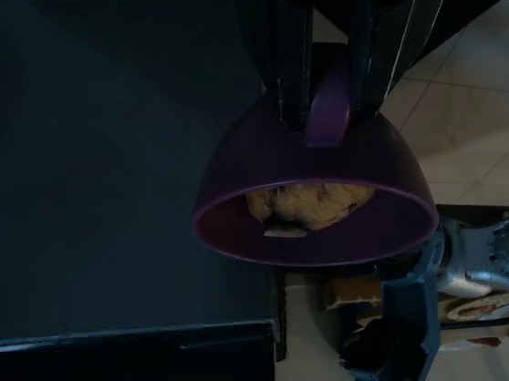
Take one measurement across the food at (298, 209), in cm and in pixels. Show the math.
True size ≈ 5.3 cm
Edge pixels: (253, 216), (366, 200)
Size in pixels = √((366 − 253)² + (216 − 200)²) = 114 px
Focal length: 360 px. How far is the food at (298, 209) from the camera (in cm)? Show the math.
Distance from the camera = focal length × true size / size in pixels = 360 × 5.3 / 114 = 16.7 cm
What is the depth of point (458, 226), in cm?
34.1
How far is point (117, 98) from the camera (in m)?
0.39
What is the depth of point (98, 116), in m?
0.37
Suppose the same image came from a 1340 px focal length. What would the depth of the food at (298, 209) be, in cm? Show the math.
Distance from the camera = focal length × true size / size in pixels = 1340 × 5.3 / 114 = 62.3 cm
